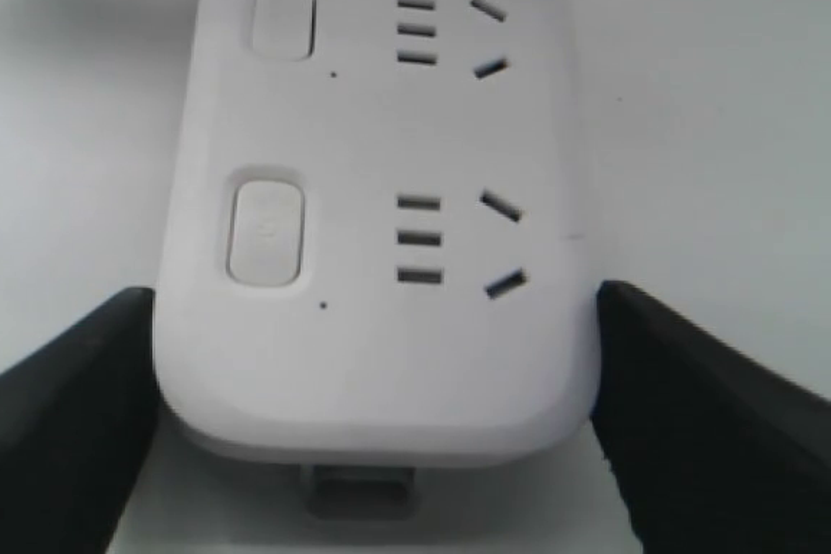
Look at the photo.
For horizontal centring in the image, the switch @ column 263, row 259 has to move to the right.
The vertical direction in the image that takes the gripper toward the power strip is up.
